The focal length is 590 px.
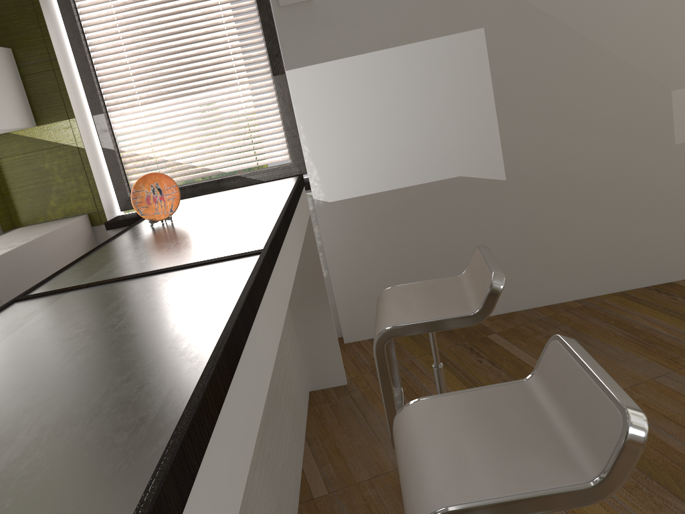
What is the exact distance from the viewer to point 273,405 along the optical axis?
2.17 meters

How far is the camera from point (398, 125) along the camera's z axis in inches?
131

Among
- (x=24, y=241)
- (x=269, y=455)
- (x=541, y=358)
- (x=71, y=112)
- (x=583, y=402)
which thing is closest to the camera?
(x=583, y=402)

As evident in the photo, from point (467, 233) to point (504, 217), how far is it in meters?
0.23

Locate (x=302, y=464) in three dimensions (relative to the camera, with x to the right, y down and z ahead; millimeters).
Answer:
(-170, 885, 2528)

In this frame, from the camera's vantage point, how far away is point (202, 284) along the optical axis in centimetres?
128

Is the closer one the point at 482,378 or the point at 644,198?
the point at 482,378

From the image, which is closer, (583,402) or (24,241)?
(583,402)

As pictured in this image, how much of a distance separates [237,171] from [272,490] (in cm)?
1347

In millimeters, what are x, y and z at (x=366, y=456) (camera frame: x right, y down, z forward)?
(100, 837, 2496)

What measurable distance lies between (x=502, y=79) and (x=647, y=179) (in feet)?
3.39

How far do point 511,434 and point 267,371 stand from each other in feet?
1.67

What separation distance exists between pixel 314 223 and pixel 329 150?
469mm

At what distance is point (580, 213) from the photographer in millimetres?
3463

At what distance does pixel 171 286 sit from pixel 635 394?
2.11m

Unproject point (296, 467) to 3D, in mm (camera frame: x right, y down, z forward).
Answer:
(-186, 842, 2375)

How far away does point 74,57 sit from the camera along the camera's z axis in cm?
347

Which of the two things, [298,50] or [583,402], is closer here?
[583,402]

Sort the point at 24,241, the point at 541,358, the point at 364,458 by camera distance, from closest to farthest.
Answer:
the point at 541,358, the point at 364,458, the point at 24,241

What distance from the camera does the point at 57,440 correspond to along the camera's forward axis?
72 cm

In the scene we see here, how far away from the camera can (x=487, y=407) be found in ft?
4.31

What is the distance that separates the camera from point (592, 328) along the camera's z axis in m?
3.21

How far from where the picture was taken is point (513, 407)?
129 centimetres
